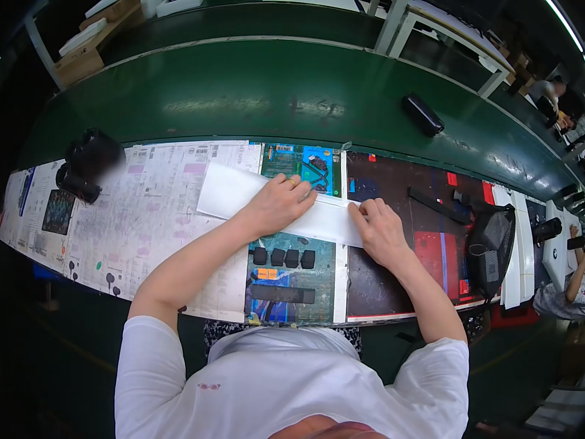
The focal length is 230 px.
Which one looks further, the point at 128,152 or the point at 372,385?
the point at 128,152

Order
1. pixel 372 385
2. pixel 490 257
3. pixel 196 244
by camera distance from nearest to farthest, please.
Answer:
pixel 372 385 → pixel 196 244 → pixel 490 257

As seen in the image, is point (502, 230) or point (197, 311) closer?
point (197, 311)

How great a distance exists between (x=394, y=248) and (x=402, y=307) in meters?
0.145

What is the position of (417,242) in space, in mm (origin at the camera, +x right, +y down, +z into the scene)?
(281, 50, 448)

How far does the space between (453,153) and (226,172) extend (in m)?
0.638

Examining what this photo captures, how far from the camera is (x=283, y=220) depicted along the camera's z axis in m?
0.393

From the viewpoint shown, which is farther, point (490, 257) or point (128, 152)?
point (128, 152)

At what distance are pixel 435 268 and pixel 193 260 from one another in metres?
0.496

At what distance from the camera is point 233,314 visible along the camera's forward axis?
15.05 inches

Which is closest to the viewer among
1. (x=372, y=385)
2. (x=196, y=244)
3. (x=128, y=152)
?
(x=372, y=385)

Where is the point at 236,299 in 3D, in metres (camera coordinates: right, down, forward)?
(-0.104, 0.147, 0.388)

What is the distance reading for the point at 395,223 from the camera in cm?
38.3

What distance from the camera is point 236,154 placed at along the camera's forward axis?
47.9cm

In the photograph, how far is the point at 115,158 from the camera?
46.9 centimetres

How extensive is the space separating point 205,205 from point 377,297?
15.32 inches

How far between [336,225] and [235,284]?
22.8 centimetres

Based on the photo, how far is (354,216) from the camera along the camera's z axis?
1.395 ft

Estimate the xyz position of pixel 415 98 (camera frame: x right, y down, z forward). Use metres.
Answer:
(0.358, -0.360, 0.517)

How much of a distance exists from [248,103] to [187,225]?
355 mm

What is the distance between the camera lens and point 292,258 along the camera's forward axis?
16.16 inches

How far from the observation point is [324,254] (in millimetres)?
428

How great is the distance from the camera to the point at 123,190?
450 millimetres
